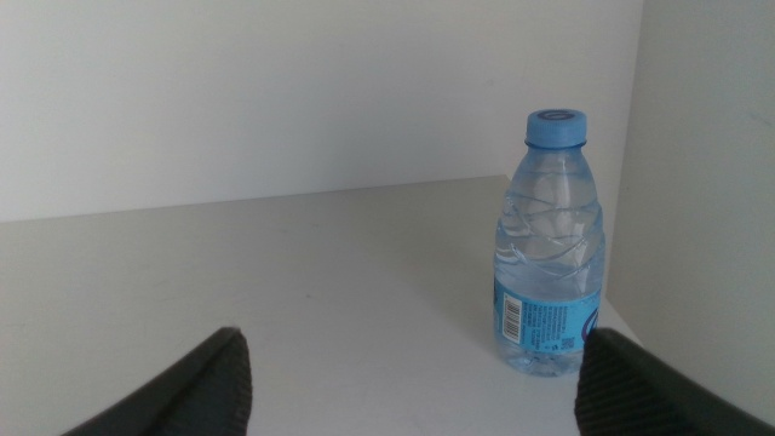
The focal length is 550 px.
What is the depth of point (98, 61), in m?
0.556
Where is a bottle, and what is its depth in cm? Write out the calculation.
Position in the image: (550, 240)
Edges: (549, 109), (549, 376)
Apparent size = 376 − 109 = 267 px
True size ≈ 16.4 cm
Distance = focal length × true size / apparent size = 550 × 16.4 / 267 = 33.8 cm
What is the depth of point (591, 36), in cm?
59.6
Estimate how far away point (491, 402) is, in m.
0.332
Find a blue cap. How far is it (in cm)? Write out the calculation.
Position in the image: (555, 125)
Edges: (527, 128), (585, 128)
Apparent size = 585 − 527 = 58 px
True size ≈ 3.1 cm
Distance = focal length × true size / apparent size = 550 × 3.1 / 58 = 29.4 cm
